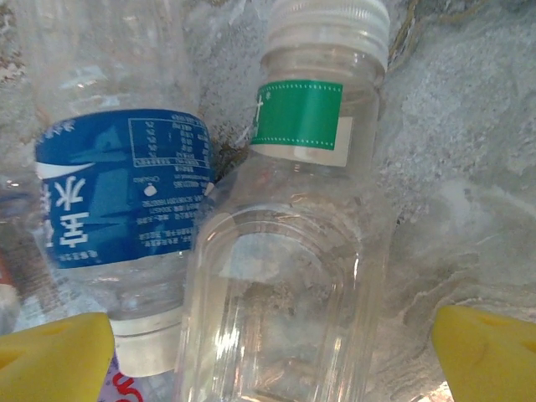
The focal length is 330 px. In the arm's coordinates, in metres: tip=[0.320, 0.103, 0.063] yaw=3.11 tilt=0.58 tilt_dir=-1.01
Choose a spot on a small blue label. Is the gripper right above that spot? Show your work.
Small blue label: at (126, 175)
Where the gripper would land: (310, 287)
Gap right in the image ≈ -0.041 m
Gap up in the image ≈ 0.045 m
Image right, in the arm's axes = (cos(yaw), sin(yaw)) = (cos(3.11), sin(3.11)) = (-1.000, 0.032)
Image up, in the arm's axes = (-sin(yaw), cos(yaw)) = (-0.032, -1.000)
Move = gap right × image right + gap up × image up = -0.041 × (-1.000, 0.032) + 0.045 × (-0.032, -1.000) = (0.040, -0.046) m
Goal = tip + move = (0.320, 0.103) + (0.040, -0.046) = (0.360, 0.057) m
Length of the move = √(0.040² + (-0.046)²) = 0.061 m
Lined up (within 0.02 m)? 0.061 ≥ 0.02, so no
